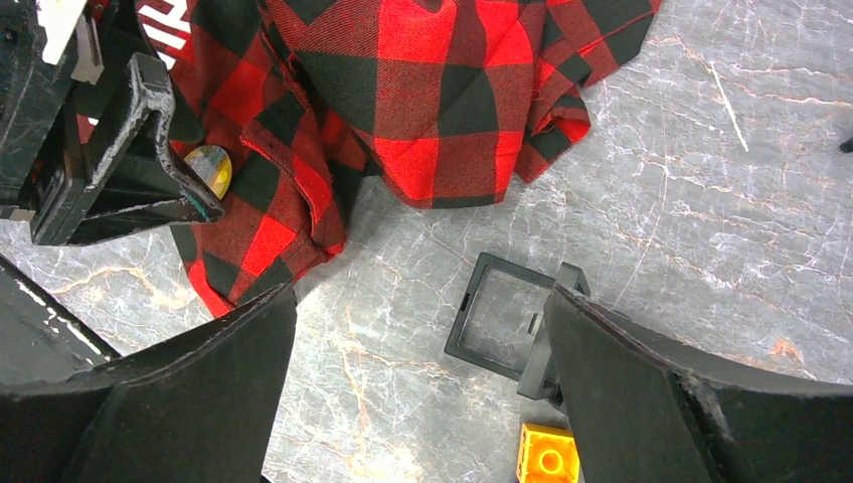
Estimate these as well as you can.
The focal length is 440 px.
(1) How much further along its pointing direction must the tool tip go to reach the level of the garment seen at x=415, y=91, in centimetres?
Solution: 11.3
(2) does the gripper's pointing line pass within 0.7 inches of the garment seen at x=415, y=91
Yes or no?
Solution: Yes.
